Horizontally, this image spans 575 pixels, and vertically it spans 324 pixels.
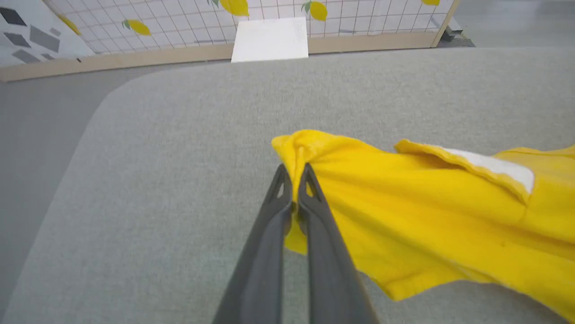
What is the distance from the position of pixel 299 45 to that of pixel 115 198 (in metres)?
0.59

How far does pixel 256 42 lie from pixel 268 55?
81 millimetres

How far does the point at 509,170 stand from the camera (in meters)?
0.13

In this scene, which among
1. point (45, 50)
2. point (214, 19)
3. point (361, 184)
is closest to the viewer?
point (361, 184)

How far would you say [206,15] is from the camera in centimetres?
69.5

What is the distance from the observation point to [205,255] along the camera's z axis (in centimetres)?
17.7

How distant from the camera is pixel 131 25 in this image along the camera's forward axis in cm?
71.4

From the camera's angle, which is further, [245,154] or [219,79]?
[219,79]

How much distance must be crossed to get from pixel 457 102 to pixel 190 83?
1.041 feet

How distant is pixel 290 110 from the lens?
0.795ft

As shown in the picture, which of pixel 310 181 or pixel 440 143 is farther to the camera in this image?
pixel 440 143

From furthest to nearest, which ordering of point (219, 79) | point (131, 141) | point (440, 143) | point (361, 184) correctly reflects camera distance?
point (219, 79), point (131, 141), point (440, 143), point (361, 184)

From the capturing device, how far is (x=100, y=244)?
0.634 ft

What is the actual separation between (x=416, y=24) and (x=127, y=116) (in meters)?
0.88

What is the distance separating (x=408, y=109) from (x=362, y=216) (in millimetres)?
161

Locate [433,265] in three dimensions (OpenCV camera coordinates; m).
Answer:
(0.085, 0.065, 0.123)

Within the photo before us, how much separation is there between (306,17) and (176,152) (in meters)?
0.67

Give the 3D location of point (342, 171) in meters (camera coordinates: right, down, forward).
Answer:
(0.033, 0.010, 0.127)

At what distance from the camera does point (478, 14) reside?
87.6 centimetres

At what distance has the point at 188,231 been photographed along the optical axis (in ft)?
0.62

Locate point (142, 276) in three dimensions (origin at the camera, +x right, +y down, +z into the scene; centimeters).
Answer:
(-11.8, 10.1, 17.5)

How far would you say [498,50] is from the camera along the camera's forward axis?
0.28 metres

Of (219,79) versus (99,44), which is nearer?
(219,79)
